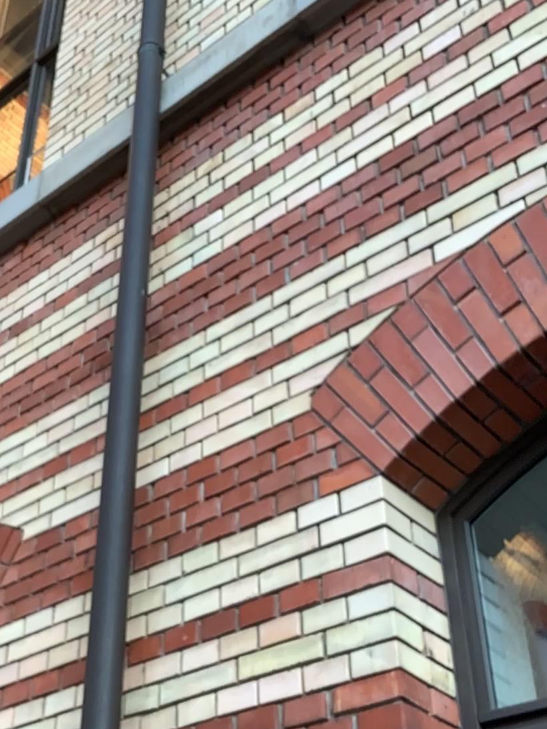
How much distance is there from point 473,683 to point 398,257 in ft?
3.71

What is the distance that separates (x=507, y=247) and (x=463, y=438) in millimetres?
477

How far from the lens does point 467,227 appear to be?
2815 mm

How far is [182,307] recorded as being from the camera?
3.40 m

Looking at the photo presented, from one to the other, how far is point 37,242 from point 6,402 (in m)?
0.78

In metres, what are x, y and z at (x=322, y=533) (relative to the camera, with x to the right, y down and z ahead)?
(0.12, 0.41, 2.60)

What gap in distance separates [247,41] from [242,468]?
5.54 feet

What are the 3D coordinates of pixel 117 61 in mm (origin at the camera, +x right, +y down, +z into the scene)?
(-704, -1354, 4880)

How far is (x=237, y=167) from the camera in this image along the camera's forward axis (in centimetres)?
365

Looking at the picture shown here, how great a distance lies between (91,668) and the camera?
2.87m

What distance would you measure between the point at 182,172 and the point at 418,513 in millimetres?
1699

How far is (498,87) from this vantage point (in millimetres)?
3017

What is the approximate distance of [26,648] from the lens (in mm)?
3097

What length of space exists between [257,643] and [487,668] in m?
0.58

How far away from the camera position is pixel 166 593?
286 centimetres

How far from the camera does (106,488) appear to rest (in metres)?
3.14

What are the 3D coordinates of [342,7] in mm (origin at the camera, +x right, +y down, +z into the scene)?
(229, -1202, 3741)

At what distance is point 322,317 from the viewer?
300 cm
